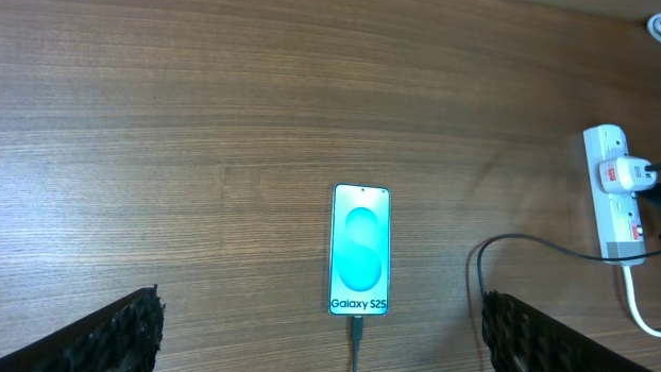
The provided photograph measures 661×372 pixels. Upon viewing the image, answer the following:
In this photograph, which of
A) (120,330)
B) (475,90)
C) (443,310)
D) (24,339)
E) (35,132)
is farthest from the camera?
(475,90)

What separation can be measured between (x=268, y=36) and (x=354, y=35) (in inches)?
4.48

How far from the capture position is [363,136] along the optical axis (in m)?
0.430

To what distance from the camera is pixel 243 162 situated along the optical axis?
384 mm

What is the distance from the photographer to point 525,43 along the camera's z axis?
0.538 meters

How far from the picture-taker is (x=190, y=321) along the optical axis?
1.115 feet

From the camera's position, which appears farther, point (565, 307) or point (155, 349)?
point (565, 307)

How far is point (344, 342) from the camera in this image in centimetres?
37.7

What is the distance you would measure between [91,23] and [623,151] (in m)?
0.727

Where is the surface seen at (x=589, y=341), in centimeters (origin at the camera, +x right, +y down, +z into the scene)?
(5.1, 3.1, 6.7)

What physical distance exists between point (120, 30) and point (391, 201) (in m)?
0.363

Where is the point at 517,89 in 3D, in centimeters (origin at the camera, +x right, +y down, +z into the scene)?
(28.0, -14.4, 51.4)

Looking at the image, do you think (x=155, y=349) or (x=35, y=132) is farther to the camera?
(x=35, y=132)

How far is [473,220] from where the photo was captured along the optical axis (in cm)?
45.1

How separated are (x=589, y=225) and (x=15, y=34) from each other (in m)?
0.749

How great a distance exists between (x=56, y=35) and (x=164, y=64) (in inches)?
4.20

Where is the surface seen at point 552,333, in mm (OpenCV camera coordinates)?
(46, 31, 72)

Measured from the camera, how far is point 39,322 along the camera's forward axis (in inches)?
12.08

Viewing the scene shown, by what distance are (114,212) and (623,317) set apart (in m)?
0.672

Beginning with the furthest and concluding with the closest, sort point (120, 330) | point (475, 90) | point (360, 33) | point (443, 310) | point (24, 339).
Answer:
1. point (475, 90)
2. point (360, 33)
3. point (443, 310)
4. point (24, 339)
5. point (120, 330)

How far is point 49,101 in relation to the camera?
342mm

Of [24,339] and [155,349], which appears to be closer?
[155,349]

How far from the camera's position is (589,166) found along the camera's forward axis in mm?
525
